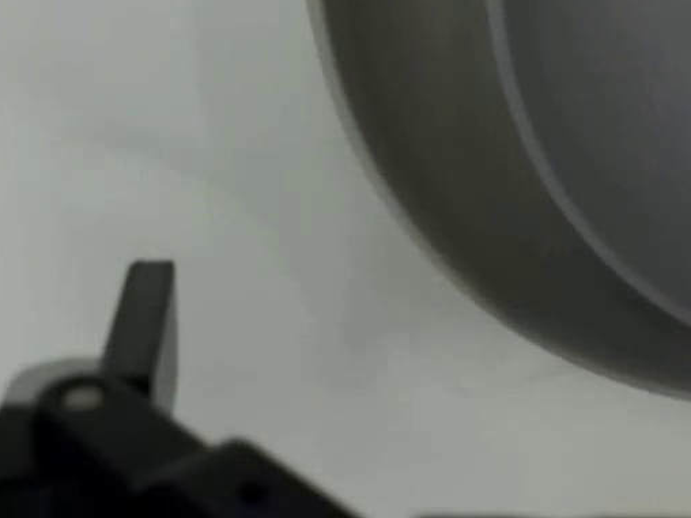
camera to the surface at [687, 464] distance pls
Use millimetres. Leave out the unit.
323
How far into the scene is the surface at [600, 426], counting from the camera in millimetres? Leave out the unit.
314
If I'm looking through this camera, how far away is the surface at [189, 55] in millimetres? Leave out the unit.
252
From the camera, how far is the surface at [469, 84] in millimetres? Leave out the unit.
185
